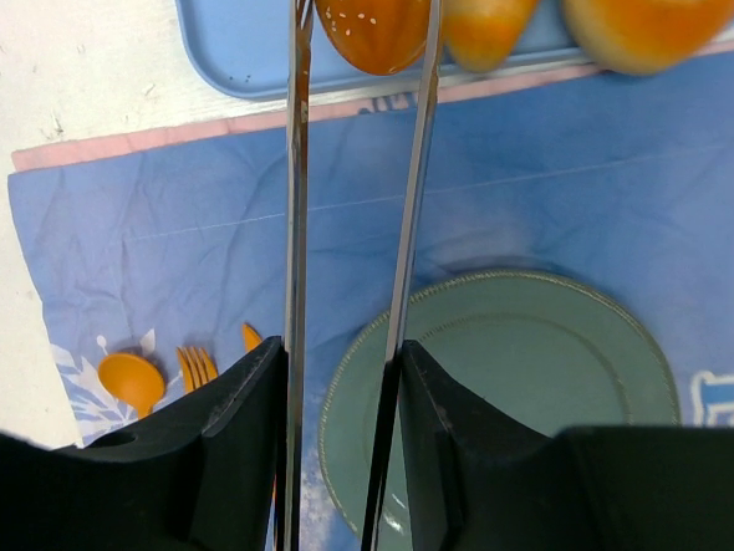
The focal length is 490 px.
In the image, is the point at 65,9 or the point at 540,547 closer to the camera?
the point at 540,547

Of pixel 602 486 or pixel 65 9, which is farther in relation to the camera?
pixel 65 9

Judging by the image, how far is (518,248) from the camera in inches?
11.27

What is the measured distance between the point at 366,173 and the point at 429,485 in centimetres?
22.8

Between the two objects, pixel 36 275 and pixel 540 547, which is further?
pixel 36 275

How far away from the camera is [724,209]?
0.919 ft

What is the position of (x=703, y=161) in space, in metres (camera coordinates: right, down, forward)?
(0.189, -0.064, 0.275)

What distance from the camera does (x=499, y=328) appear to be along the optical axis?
0.953 ft

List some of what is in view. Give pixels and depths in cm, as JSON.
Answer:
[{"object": "placemat", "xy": [156, 235], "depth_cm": 29.1}, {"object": "blue tray", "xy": [230, 49], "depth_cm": 26.9}, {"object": "worktop", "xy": [42, 62], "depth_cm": 27.3}, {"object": "seeded bun", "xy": [373, 24], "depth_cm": 19.1}]

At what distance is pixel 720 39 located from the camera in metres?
0.264

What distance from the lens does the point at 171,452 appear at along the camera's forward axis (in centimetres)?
6.0

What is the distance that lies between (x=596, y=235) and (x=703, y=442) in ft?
0.906

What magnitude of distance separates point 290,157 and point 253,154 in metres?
0.022

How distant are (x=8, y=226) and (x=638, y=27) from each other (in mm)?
359

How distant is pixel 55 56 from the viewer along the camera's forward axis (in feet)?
0.894

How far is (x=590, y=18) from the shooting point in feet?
0.747

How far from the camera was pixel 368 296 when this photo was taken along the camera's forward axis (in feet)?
0.968

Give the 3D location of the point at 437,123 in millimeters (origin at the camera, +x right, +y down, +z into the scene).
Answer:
(39, -85, 274)
